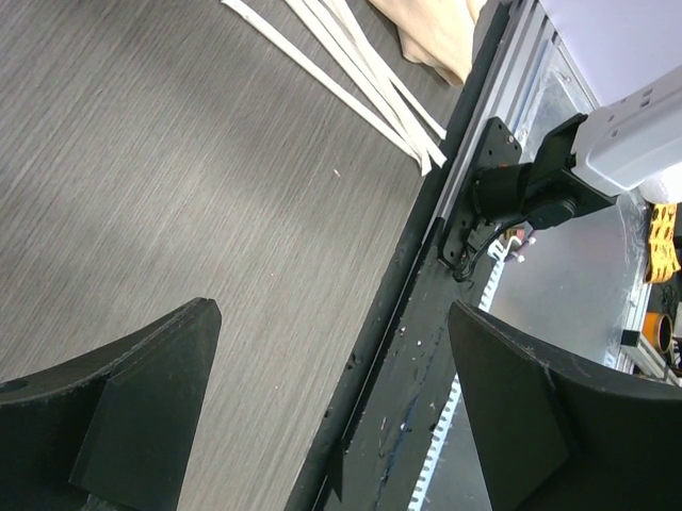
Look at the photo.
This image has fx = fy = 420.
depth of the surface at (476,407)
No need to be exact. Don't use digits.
one hundred twenty-one millimetres
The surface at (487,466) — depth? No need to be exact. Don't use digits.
one hundred thirteen millimetres
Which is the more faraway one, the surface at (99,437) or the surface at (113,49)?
the surface at (113,49)
